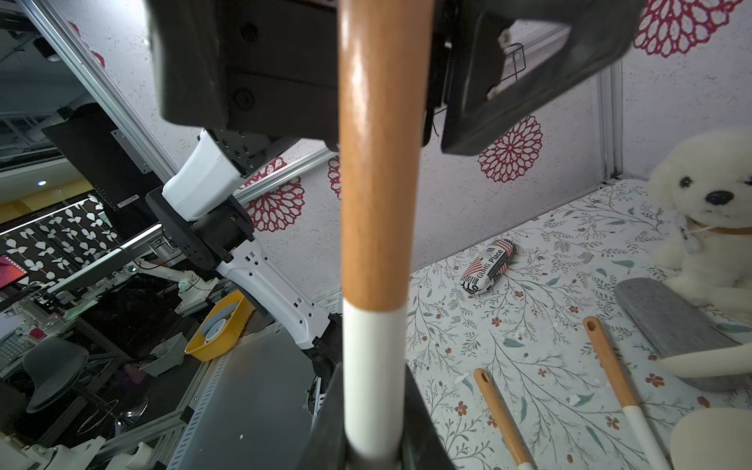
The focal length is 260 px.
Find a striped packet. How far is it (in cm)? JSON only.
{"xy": [488, 264], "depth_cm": 57.3}
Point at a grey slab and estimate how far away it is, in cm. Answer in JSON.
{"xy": [671, 325], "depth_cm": 35.1}
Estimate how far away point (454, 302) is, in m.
0.587
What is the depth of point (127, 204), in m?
0.697
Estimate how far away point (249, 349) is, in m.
0.787
